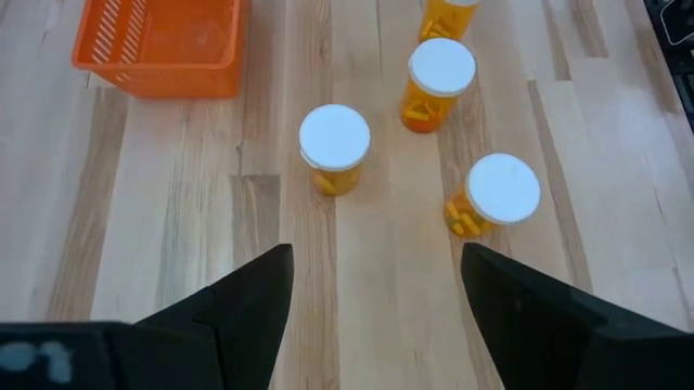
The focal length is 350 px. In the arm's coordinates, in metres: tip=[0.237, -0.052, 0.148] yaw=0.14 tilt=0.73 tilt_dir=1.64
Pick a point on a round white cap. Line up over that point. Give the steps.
Round white cap: at (502, 185)
Where the gripper would land: (351, 304)
Offset right in the image ≈ 0.089 m
Offset up in the image ≈ 0.063 m
Image right, in the arm's axes = (cos(yaw), sin(yaw)) = (cos(0.14), sin(0.14)) = (0.990, 0.140)
Image up, in the arm's axes = (-sin(yaw), cos(yaw)) = (-0.140, 0.990)
Move = offset right × image right + offset up × image up = 0.089 × (0.990, 0.140) + 0.063 × (-0.140, 0.990) = (0.079, 0.075) m
Goal = tip + move = (0.237, -0.052) + (0.079, 0.075) = (0.316, 0.023) m
Distance to move = √(0.079² + 0.075²) = 0.109 m
Lined up already (within 0.02 m)? 0.109 ≥ 0.02, so no
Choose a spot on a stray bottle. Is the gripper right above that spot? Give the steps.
Stray bottle: at (441, 60)
Where the gripper would land: (351, 304)
Offset right in the image ≈ 0.058 m
Offset up in the image ≈ 0.156 m
Image right, in the arm's axes = (cos(yaw), sin(yaw)) = (cos(0.14), sin(0.14)) = (0.990, 0.140)
Image up, in the arm's axes = (-sin(yaw), cos(yaw)) = (-0.140, 0.990)
Move = offset right × image right + offset up × image up = 0.058 × (0.990, 0.140) + 0.156 × (-0.140, 0.990) = (0.036, 0.163) m
Goal = tip + move = (0.237, -0.052) + (0.036, 0.163) = (0.273, 0.111) m
Distance to move = √(0.036² + 0.163²) = 0.167 m
Lined up (within 0.02 m)? 0.167 ≥ 0.02, so no
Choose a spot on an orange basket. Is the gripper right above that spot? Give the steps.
Orange basket: at (159, 44)
Where the gripper would land: (351, 304)
Offset right in the image ≈ -0.174 m
Offset up in the image ≈ 0.222 m
Image right, in the arm's axes = (cos(yaw), sin(yaw)) = (cos(0.14), sin(0.14)) = (0.990, 0.140)
Image up, in the arm's axes = (-sin(yaw), cos(yaw)) = (-0.140, 0.990)
Move = offset right × image right + offset up × image up = -0.174 × (0.990, 0.140) + 0.222 × (-0.140, 0.990) = (-0.203, 0.195) m
Goal = tip + move = (0.237, -0.052) + (-0.203, 0.195) = (0.034, 0.143) m
Distance to move = √((-0.203)² + 0.195²) = 0.281 m
Lined up (within 0.02 m)? 0.281 ≥ 0.02, so no
